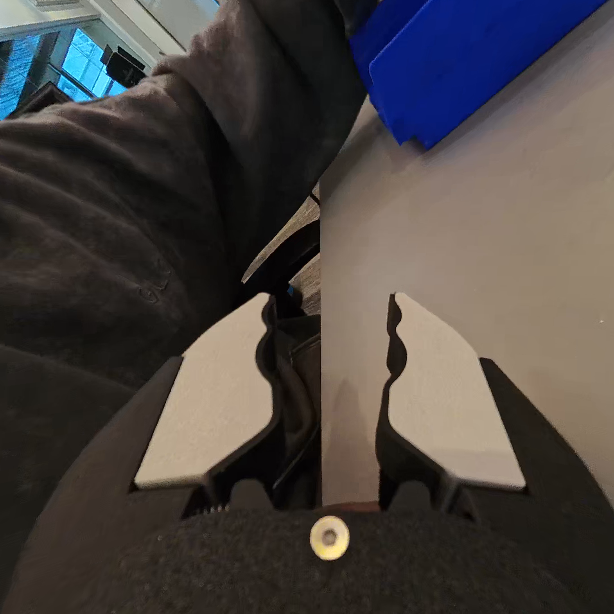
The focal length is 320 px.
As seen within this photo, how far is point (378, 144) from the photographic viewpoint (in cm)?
43.7

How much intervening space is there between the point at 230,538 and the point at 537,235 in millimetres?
220

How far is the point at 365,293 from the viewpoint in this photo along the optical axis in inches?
11.03

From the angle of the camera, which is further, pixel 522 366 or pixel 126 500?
pixel 522 366

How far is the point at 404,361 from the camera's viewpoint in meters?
0.089

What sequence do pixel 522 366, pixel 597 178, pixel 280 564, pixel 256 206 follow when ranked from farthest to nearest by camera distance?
pixel 256 206
pixel 597 178
pixel 522 366
pixel 280 564

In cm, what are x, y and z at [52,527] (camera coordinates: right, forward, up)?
(-4.3, 5.6, -3.8)

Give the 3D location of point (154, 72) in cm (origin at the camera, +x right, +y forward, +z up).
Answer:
(-18.1, 41.4, 28.3)

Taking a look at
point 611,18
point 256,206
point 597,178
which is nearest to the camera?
point 597,178

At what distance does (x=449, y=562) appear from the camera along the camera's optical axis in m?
0.043

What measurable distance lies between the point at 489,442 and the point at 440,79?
1.088 ft

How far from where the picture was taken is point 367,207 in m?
0.365

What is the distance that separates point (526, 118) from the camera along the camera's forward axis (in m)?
0.246

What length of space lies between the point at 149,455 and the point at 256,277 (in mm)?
482

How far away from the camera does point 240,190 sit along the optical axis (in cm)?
42.2

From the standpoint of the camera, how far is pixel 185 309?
0.345 m

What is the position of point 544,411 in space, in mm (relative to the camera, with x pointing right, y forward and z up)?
(109, 133, -48)

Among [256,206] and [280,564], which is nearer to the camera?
[280,564]

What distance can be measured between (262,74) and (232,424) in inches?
17.43

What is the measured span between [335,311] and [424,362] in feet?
0.701

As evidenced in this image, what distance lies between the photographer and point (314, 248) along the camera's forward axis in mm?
454

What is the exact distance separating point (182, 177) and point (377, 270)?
0.780 ft

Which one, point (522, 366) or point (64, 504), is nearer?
point (64, 504)
